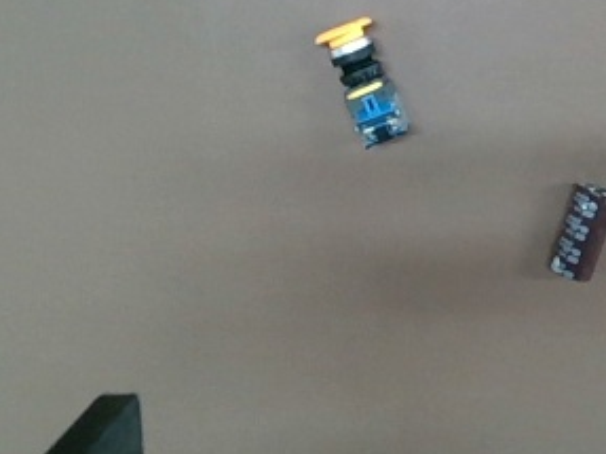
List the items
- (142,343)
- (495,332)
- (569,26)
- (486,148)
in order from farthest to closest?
(142,343) → (495,332) → (486,148) → (569,26)

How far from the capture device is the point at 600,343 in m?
0.569

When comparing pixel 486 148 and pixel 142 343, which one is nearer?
pixel 486 148

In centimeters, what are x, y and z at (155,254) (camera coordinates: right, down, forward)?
(-10.1, 1.7, 60.4)

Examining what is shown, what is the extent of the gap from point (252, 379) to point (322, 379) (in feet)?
0.165

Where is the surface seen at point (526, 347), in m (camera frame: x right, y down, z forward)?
(0.159, 0.086, 0.579)

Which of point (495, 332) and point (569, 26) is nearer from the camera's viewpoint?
point (569, 26)

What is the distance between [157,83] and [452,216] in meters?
0.220

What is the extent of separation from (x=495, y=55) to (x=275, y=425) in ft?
1.021

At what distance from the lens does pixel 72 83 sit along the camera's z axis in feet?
1.897

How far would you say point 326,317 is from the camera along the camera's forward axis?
1.959ft

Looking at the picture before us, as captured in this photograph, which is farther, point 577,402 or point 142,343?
point 142,343

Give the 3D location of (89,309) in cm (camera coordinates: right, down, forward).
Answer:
(-14.8, 5.6, 62.5)

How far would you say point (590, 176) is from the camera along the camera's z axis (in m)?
0.535

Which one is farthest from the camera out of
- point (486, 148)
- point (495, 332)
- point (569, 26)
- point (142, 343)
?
point (142, 343)

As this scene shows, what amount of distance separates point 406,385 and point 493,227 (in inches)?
5.24

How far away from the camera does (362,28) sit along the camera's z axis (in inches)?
20.27

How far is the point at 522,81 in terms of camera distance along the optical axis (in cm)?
52.5

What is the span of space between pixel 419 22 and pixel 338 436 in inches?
12.02

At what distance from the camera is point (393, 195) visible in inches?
22.16

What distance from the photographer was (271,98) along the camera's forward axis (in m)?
0.558

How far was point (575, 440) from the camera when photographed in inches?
23.36

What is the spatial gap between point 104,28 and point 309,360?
27.0 cm
